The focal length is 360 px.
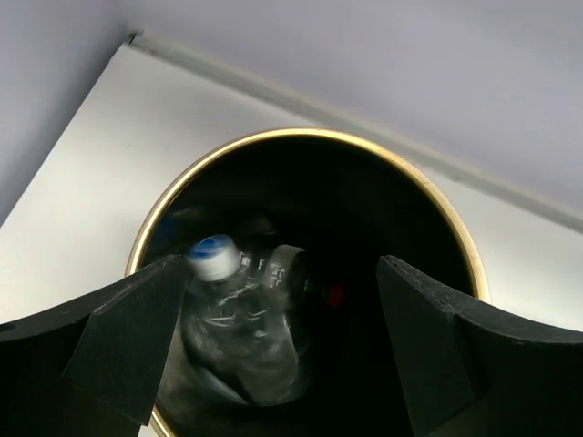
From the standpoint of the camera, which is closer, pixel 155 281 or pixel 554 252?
pixel 155 281

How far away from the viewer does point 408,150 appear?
0.592 meters

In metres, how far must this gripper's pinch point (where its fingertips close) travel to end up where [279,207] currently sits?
0.197

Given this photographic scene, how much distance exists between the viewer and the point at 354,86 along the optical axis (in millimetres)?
527

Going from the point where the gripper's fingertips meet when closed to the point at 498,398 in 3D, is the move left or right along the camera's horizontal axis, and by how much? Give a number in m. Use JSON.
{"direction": "right", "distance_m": 0.043}

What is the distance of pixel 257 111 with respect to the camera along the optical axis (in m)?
0.554

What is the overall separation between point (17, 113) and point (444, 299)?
0.525m

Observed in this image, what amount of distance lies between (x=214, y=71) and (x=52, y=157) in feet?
0.885

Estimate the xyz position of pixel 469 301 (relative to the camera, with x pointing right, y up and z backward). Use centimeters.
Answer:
(4.6, -2.0, -9.3)

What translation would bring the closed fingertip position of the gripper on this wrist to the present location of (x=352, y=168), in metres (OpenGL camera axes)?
(0.050, 0.058, -0.120)

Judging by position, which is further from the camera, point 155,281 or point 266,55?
point 266,55

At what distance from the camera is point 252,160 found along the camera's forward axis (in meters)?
0.255

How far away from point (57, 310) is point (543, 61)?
50.8 cm

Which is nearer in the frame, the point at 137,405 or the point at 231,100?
the point at 137,405

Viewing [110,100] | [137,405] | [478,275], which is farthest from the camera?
[110,100]

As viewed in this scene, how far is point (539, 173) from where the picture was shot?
1.844ft

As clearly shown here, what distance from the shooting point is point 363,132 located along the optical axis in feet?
1.929

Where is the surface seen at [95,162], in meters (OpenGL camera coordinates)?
(-0.269, 0.083, -0.478)

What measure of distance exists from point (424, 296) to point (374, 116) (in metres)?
0.518

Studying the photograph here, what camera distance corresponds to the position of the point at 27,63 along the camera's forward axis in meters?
0.416

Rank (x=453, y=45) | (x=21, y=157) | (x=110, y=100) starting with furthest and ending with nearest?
(x=110, y=100), (x=21, y=157), (x=453, y=45)

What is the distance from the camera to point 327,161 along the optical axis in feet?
0.889

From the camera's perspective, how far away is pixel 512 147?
1.746ft

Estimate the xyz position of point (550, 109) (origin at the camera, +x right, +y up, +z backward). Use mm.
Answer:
(330, 147, -454)

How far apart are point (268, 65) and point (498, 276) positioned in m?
0.482

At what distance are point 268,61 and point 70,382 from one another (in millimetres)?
544

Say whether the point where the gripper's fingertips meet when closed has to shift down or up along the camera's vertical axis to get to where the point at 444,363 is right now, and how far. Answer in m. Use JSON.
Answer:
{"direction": "down", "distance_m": 0.018}
